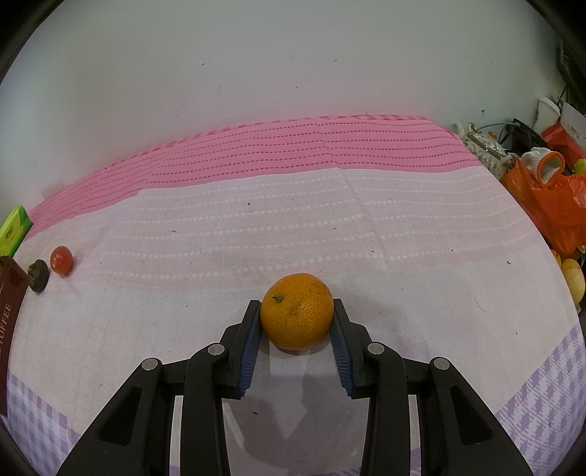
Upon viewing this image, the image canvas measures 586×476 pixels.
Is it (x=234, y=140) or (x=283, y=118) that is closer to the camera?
(x=234, y=140)

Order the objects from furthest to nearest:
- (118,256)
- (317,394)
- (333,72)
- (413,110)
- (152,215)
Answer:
1. (413,110)
2. (333,72)
3. (152,215)
4. (118,256)
5. (317,394)

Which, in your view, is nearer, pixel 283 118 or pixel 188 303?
pixel 188 303

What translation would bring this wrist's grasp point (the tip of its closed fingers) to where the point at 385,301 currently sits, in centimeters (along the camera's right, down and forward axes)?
(5.5, -0.3, 0.1)

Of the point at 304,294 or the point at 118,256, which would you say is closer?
the point at 304,294

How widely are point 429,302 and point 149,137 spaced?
445 millimetres

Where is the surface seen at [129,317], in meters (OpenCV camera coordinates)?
(-0.117, 0.049, 0.125)

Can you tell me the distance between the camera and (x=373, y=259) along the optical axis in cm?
15.3

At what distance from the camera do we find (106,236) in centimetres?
18.0

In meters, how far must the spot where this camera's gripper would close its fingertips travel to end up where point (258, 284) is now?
0.03

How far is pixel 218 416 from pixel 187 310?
9.4cm

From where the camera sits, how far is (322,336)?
0.10 metres

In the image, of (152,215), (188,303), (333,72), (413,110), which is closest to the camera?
(188,303)

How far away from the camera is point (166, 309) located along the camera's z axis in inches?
5.15

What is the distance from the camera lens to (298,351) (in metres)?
0.11

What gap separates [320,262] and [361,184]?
0.349 ft

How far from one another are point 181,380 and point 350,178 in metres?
0.22

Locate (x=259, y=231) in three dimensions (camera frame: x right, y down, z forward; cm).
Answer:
(-2.6, -1.3, 17.4)

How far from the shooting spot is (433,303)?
0.13 meters

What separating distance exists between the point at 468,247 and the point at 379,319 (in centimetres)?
11.8

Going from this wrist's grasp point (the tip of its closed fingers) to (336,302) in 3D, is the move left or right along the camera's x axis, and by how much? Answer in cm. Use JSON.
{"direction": "right", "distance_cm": 2.2}

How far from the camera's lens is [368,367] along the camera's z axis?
7.2 centimetres

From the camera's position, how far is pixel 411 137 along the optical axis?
0.28 metres

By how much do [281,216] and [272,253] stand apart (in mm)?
38

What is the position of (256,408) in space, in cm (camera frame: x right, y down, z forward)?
(-1.9, 8.2, 9.4)

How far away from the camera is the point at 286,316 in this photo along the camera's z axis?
0.10m

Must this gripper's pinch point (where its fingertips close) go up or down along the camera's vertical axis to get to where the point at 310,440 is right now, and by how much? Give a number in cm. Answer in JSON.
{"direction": "down", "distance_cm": 5.8}
